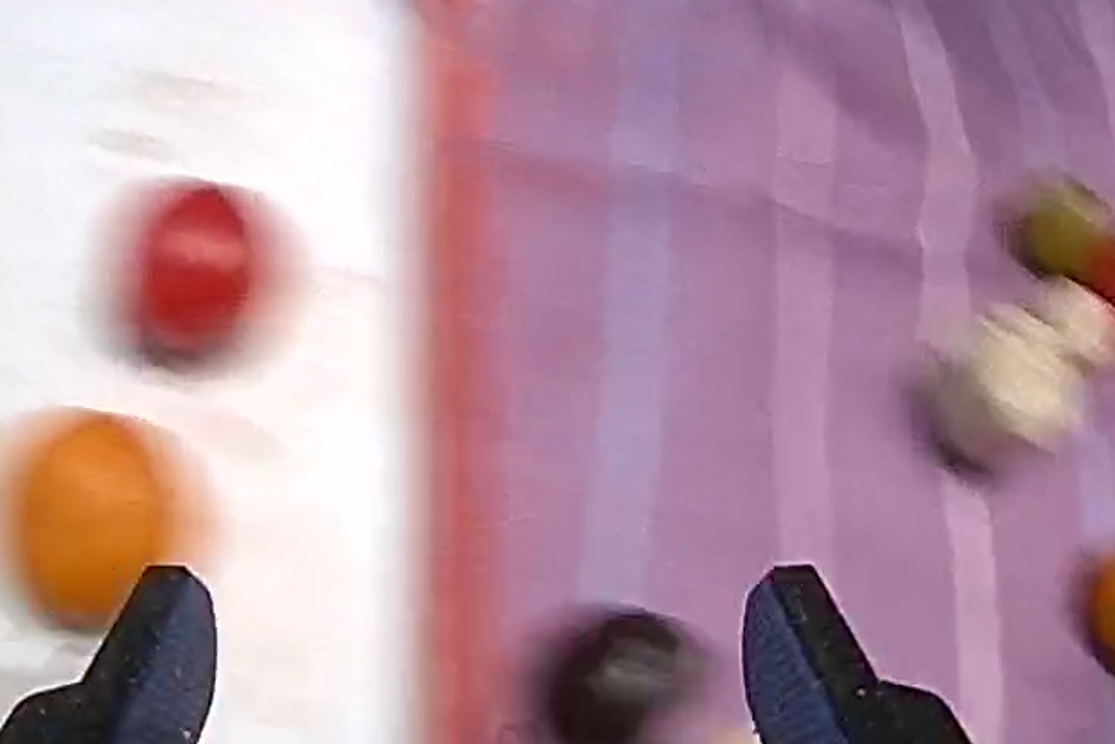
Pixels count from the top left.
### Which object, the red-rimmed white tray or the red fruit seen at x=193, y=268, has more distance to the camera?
The red-rimmed white tray

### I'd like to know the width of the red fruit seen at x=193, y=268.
2.3 cm

